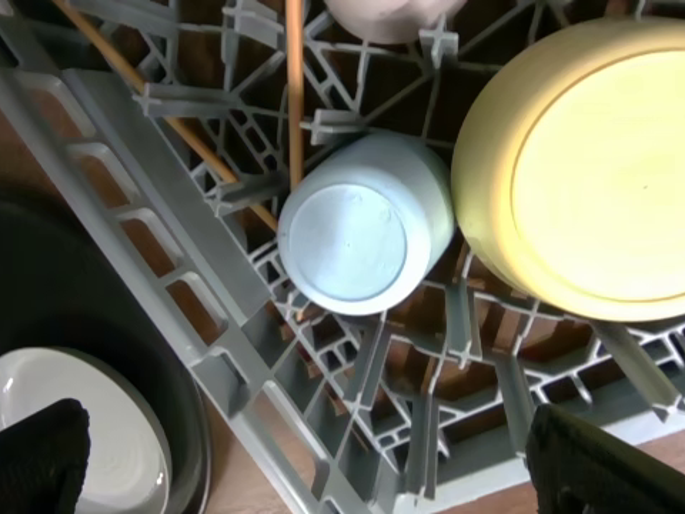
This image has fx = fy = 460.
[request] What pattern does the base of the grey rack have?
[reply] It has an open lattice of thin crossing bars.
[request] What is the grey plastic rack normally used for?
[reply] It is normally used for holding washed dishes while they dry.
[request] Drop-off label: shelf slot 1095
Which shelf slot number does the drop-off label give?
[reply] Slot 1095
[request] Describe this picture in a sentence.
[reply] A grey plastic dish rack holds upside-down dishes, including a yellow one and a pale blue one, along with wooden sticks, while a white dish sits in a dark round container beside it.
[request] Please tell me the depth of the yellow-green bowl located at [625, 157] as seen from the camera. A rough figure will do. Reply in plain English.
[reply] It's 16 cm away.
